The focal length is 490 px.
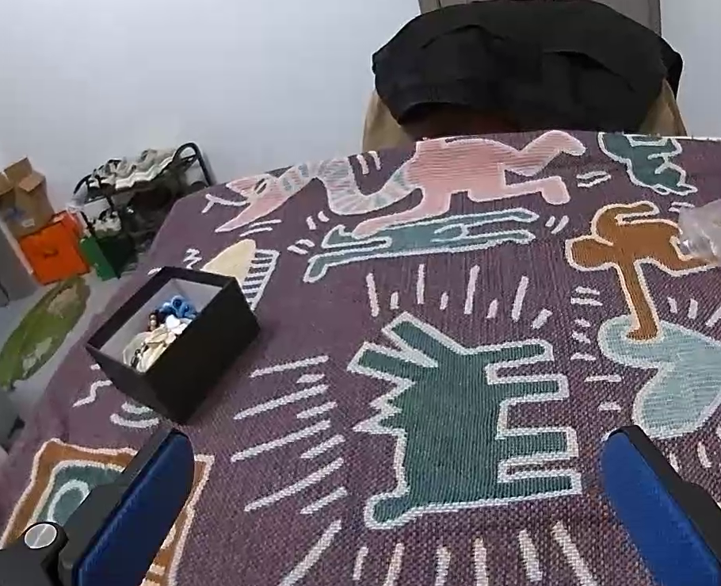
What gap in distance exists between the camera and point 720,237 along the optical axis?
1.035 ft

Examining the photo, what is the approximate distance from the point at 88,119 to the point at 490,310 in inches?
88.32

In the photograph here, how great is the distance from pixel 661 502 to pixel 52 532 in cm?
11.1

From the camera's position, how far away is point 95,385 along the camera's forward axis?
16.88 inches

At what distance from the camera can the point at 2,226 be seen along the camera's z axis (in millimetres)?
2199

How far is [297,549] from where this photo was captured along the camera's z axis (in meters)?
0.260

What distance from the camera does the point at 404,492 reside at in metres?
0.275

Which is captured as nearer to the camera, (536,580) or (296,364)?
(536,580)

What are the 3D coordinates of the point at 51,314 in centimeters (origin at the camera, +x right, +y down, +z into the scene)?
(-160.2, 11.0, 216.5)

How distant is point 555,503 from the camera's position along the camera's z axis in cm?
23.9

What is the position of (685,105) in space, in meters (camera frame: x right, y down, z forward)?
(1.114, -0.657, 1.326)

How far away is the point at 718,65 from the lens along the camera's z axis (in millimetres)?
1038

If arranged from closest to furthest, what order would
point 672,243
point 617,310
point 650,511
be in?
point 650,511 < point 617,310 < point 672,243

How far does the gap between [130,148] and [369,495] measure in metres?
2.187

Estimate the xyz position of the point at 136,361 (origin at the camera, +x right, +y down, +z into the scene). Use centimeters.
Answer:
(-19.6, 5.9, 39.3)

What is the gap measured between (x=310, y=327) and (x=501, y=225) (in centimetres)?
21.0

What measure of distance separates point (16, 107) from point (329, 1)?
1.696m

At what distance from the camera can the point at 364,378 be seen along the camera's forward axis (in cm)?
35.8

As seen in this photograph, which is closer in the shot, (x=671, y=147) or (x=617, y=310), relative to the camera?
(x=617, y=310)

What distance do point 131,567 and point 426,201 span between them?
1.646ft

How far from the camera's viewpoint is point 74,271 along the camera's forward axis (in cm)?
238.3

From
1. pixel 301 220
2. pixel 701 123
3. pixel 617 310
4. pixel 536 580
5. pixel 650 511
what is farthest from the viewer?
pixel 701 123

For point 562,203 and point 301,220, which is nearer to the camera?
point 562,203
